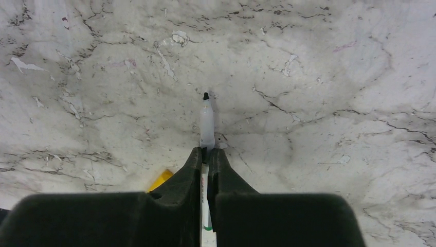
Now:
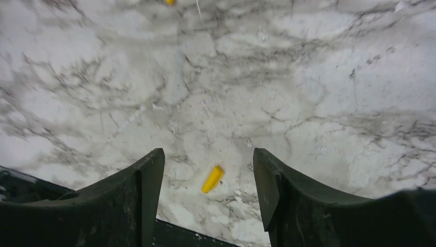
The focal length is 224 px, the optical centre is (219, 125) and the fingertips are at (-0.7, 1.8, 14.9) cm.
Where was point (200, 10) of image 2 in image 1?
out of view
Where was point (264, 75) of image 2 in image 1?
[270, 16]
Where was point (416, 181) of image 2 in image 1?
out of view
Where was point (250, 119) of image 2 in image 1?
[228, 104]
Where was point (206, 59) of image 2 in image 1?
out of view
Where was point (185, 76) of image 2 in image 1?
[81, 2]
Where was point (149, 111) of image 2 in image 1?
[12, 74]
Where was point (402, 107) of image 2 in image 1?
out of view
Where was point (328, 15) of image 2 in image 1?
out of view
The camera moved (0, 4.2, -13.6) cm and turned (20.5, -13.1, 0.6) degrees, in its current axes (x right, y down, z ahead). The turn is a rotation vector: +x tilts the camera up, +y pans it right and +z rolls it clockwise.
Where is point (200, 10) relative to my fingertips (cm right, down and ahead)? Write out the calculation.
Same point in image 1: out of view, so can't triangulate
Depth by eye ≈ 24.8 cm
Right of the camera = (x - centre x) · depth / focal length = (200 - 219) · 24.8 / 224 = -2.1 cm
Down from the camera = (y - centre y) · depth / focal length = (10 - 125) · 24.8 / 224 = -12.7 cm
Offset = (right, down, depth) - fingertips = (-2.1, -12.7, 24.8) - (-0.7, 1.8, 14.9) = (-1.4, -14.5, 9.9) cm
If I closed now, would that point be between the fingertips? no
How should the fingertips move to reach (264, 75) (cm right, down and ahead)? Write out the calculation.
Same point in image 1: (270, 16)
Lens distortion: small
Corrected for the turn = (270, 16) rotated by (-20.5, 13.1, -0.6) degrees = (319, 99)
Shift in x = 319 - 264 = 55 px
Pixels from centre = 319 - 219 = 100 px
Depth = (focal length · move right - pixels from centre · move ahead) / shift = (224 · 0 - 100 · (-13.6)) / 55 = (0 - (-1360)) / 55 = 1360 / 55 = 24.7 cm
Right of the camera = (x - centre x) · depth / focal length = (264 - 219) · 24.7 / 224 = 5.0 cm
Down from the camera = (y - centre y) · depth / focal length = (75 - 125) · 24.7 / 224 = -5.5 cm
Offset = (right, down, depth) - fingertips = (5.0, -5.5, 24.7) - (-0.7, 1.8, 14.9) = (5.7, -7.3, 9.8) cm
If I closed now, would that point be between the fingertips? no
